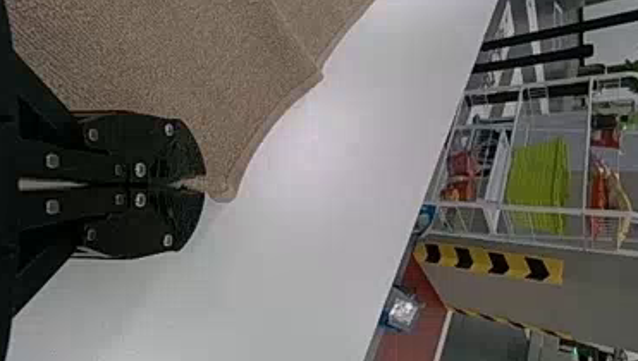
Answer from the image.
<question>Find the distance between the point at (547, 330) and the camera. In m, please. Tell me briefly.</question>
<answer>The depth at the point at (547, 330) is 2.32 meters.</answer>
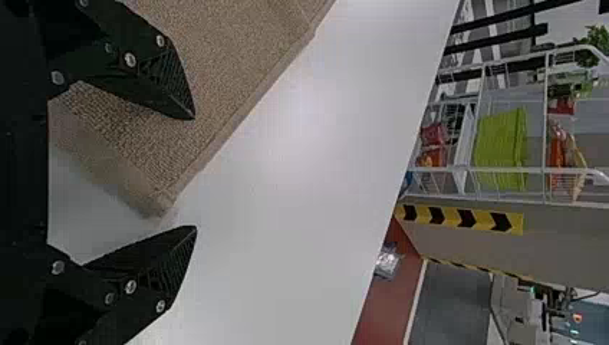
<question>Find the distance between the point at (437, 327) and the camera. In m, please. Tell me briefly.</question>
<answer>The depth at the point at (437, 327) is 3.10 meters.</answer>
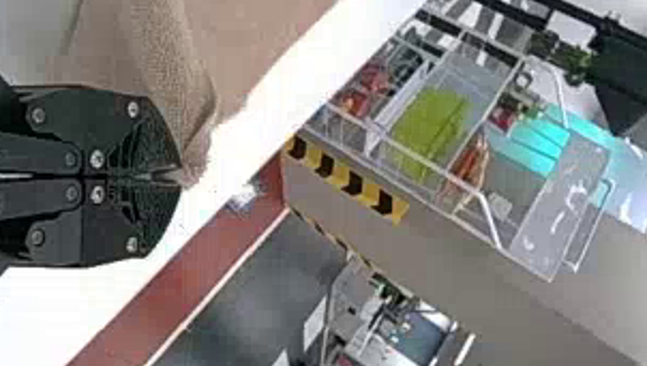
<question>Find the distance between the point at (549, 195) and the camera. In m, please. Tell me briefly.</question>
<answer>The depth at the point at (549, 195) is 1.88 meters.</answer>
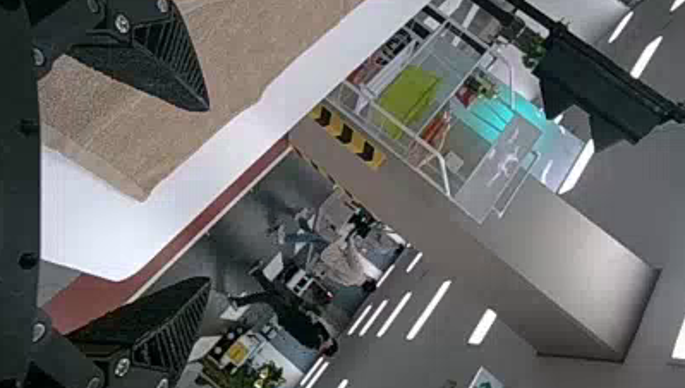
<question>Find the distance between the point at (483, 375) and the camera. In m, please. Tell me briefly.</question>
<answer>The depth at the point at (483, 375) is 2.96 meters.</answer>
